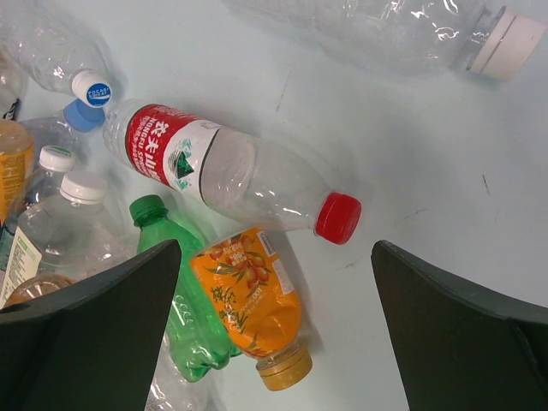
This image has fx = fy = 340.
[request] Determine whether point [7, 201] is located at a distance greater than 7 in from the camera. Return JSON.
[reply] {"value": true}
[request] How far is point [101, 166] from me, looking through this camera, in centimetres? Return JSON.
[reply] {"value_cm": 37.1}
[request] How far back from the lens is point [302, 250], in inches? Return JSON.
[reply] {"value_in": 10.2}
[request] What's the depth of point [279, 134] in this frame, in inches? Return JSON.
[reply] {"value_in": 10.3}
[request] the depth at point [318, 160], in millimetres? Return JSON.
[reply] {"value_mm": 247}
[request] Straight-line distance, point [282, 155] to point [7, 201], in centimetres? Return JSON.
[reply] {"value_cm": 34.8}
